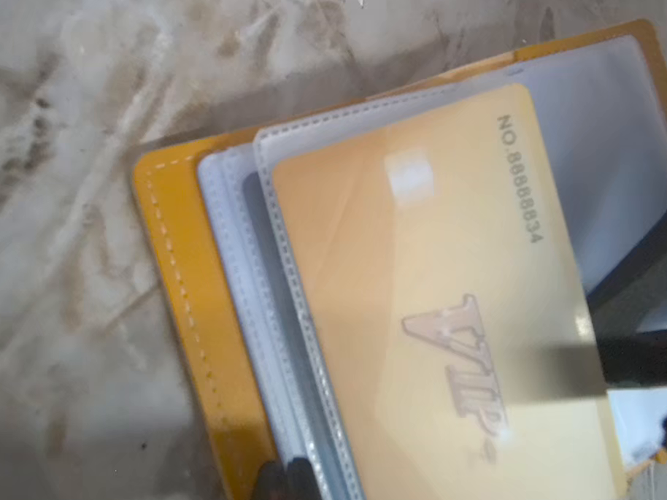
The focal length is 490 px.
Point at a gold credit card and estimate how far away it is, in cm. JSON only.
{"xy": [421, 209], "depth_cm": 9.6}
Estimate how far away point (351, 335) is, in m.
0.09
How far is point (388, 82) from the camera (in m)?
0.14
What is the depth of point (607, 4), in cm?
21.9
